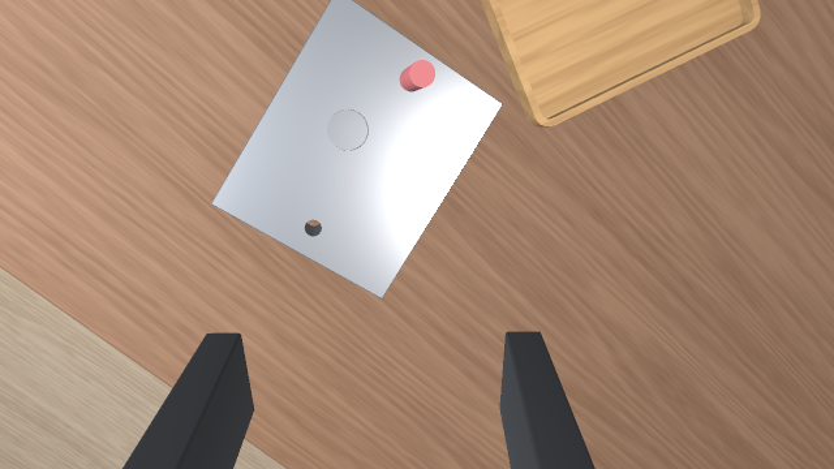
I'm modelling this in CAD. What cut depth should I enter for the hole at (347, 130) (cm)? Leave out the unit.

0.5

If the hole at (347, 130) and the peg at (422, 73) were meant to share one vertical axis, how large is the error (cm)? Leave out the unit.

4.0

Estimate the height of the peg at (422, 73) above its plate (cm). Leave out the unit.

3.2

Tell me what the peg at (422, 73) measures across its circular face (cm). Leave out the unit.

1.2

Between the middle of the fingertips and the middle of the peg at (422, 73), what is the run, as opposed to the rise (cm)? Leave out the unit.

8.5

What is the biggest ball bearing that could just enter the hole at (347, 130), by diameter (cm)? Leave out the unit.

2.0

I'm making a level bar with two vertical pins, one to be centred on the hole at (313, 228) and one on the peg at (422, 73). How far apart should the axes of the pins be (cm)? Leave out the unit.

8.8

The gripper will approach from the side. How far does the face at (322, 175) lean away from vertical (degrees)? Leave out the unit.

90

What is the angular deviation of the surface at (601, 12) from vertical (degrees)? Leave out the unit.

90

